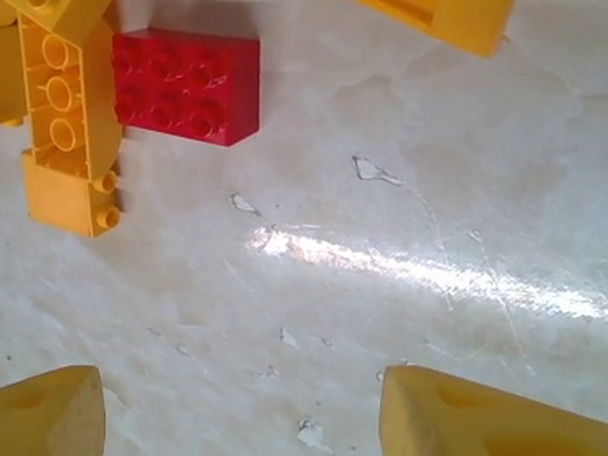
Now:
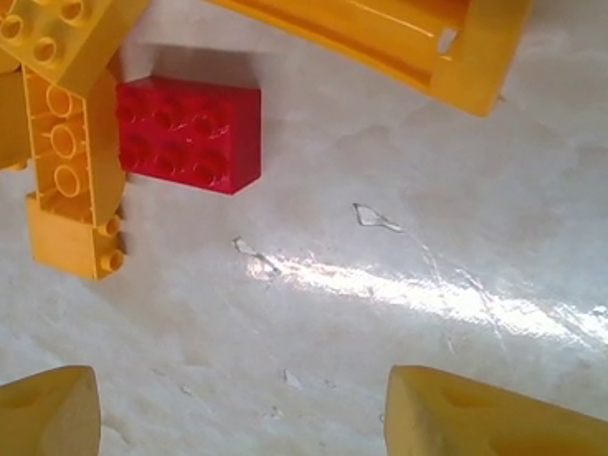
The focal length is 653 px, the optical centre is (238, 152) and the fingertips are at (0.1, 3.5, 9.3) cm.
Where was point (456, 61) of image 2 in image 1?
out of view
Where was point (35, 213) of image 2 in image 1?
[31, 170]
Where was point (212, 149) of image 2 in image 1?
[208, 99]
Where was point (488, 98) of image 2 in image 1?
[491, 36]
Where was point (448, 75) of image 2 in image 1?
[450, 11]
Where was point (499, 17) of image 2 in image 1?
out of view
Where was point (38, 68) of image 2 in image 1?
[33, 14]
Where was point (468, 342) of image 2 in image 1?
[467, 299]
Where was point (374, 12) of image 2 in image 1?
out of view
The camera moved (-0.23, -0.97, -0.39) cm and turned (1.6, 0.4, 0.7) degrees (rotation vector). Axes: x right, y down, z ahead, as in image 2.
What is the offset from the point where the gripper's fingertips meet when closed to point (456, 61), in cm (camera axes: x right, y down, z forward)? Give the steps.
Match in image 1: out of view, so can't triangulate
Depth ~ 13.6 cm
Right of the camera = (x - centre x) * depth / focal length = (456 - 238) * 13.6 / 653 = 4.5 cm
Down from the camera = (y - centre y) * depth / focal length = (61 - 152) * 13.6 / 653 = -1.9 cm
From the fingertips = (right, down, depth) - fingertips = (4.5, -1.9, 13.6) - (0.1, 3.5, 9.3) = (4.4, -5.4, 4.3) cm
Would the fingertips close on that exact spot? no
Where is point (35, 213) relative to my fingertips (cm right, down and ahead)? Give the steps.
Match in image 1: (31, 170)
Lens distortion: small
With the camera's turn undone = (31, 170) rotated by (-1.6, -0.4, -0.7) degrees = (26, 191)
Parallax in y = 191 - 213 = -22 px
Pixels from centre = 191 - 152 = 39 px
Depth = (focal length * move down - pixels from centre * move ahead) / parallax = (653 * (-0.97) - 39 * (-0.39)) / (-22) = (-633.41 - (-15.21)) / (-22) = -618.2 / (-22) = 28.1 cm
Right of the camera = (x - centre x) * depth / focal length = (35 - 238) * 28.1 / 653 = -8.7 cm
Down from the camera = (y - centre y) * depth / focal length = (213 - 152) * 28.1 / 653 = 2.6 cm
From the fingertips = (right, down, depth) - fingertips = (-8.7, 2.6, 28.1) - (0.1, 3.5, 9.3) = (-8.8, -0.9, 18.8) cm
Would the fingertips close on that exact spot? no
